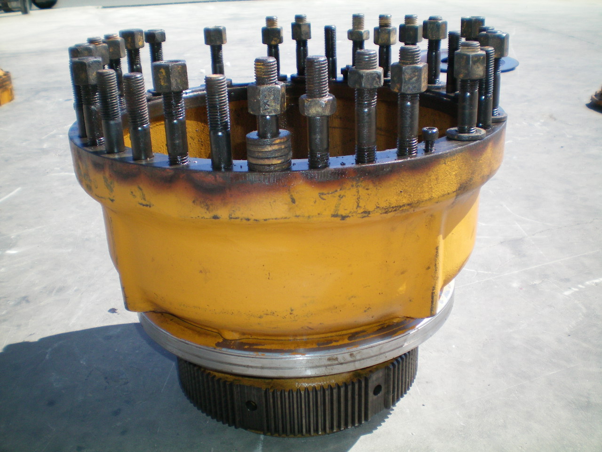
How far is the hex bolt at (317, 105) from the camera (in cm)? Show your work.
Opposite edges: (317, 55), (317, 168)
Actual size ≈ 13.3 cm
Size in pixels = 168 − 55 = 113 px
Focal length ≈ 660 px
Depth = focal length × actual size / size in pixels = 660 × 13.3 / 113 = 77.7 cm
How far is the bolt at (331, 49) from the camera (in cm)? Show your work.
Opposite edges: (330, 25), (331, 79)
Actual size ≈ 11.3 cm
Size in pixels = √((331 − 330)² + (79 − 25)²) = 54 px
Depth = focal length × actual size / size in pixels = 660 × 11.3 / 54 = 138.1 cm
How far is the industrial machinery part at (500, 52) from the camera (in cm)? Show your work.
Opposite edges: (493, 29), (493, 122)
Actual size ≈ 13.5 cm
Size in pixels = 122 − 29 = 93 px
Depth = focal length × actual size / size in pixels = 660 × 13.5 / 93 = 95.8 cm
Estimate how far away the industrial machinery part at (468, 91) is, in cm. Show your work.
Opposite edges: (466, 41), (466, 140)
Actual size ≈ 12.9 cm
Size in pixels = 140 − 41 = 99 px
Depth = focal length × actual size / size in pixels = 660 × 12.9 / 99 = 86.0 cm
